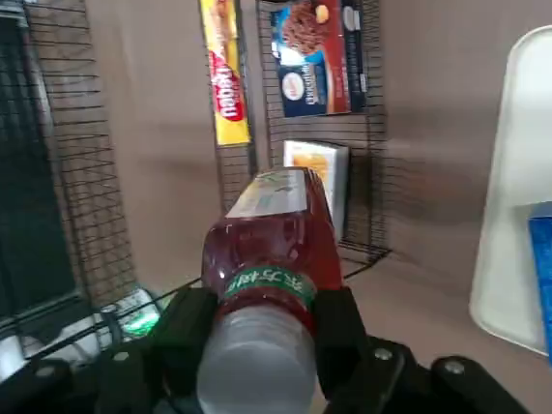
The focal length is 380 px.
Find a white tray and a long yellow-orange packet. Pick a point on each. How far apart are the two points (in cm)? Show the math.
White tray: at (528, 124), depth ≈ 42.0 cm
Long yellow-orange packet: at (219, 56), depth ≈ 40.9 cm
Offset across the image ≈ 35.4 cm
Depth offset = 42.0 - 40.9 = 1.1 cm
Total distance = sqrt(offset across the image^2 + depth offset^2) = sqrt(35.4^2 + 1.1^2) = 35.4 cm
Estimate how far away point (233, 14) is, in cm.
40.7
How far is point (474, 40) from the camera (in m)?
0.438
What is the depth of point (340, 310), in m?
0.125
